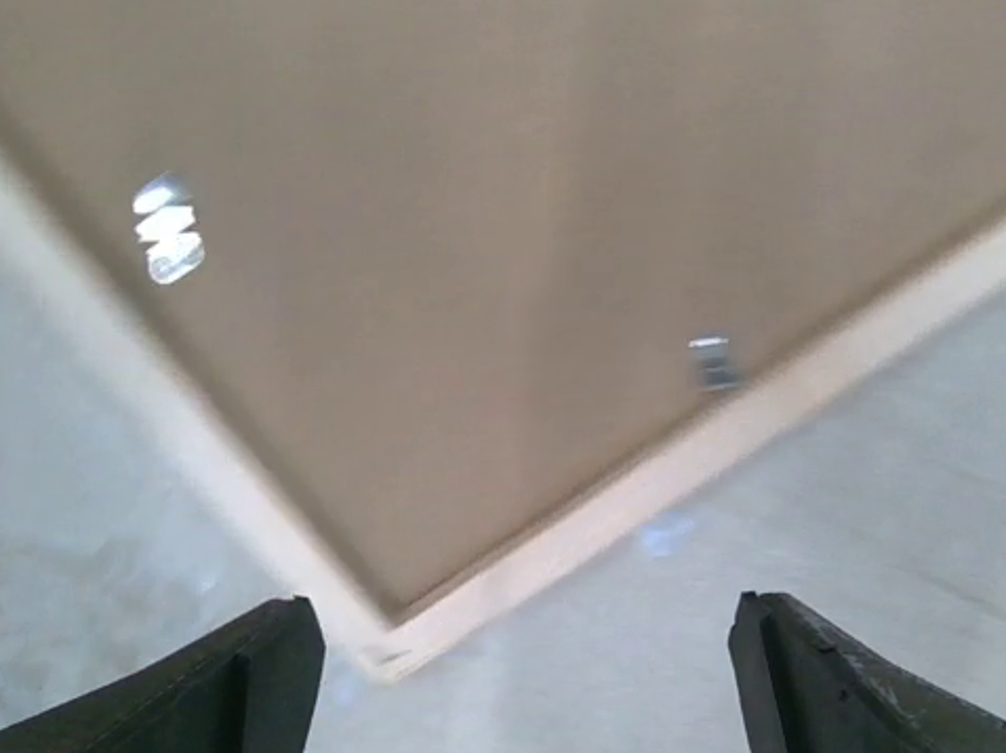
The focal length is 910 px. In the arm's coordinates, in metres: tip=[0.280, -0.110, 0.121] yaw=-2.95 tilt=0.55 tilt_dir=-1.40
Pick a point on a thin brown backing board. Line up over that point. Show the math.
Thin brown backing board: at (541, 160)
Where the gripper would land: (541, 447)
Gap right in the picture ~ 0.001 m
Gap up in the picture ~ 0.076 m
Picture right, in the arm's axes = (cos(yaw), sin(yaw)) = (cos(-2.95), sin(-2.95)) = (-0.982, -0.190)
Picture up, in the arm's axes = (-sin(yaw), cos(yaw)) = (0.190, -0.982)
Move = gap right * picture right + gap up * picture up = 0.001 * (-0.982, -0.190) + 0.076 * (0.190, -0.982) = (0.013, -0.075) m
Goal = tip + move = (0.280, -0.110) + (0.013, -0.075) = (0.293, -0.185) m
Distance to move = sqrt(0.013**2 + (-0.075)**2) = 0.076 m
Already lined up (within 0.02 m)? 0.076 >= 0.02, so no
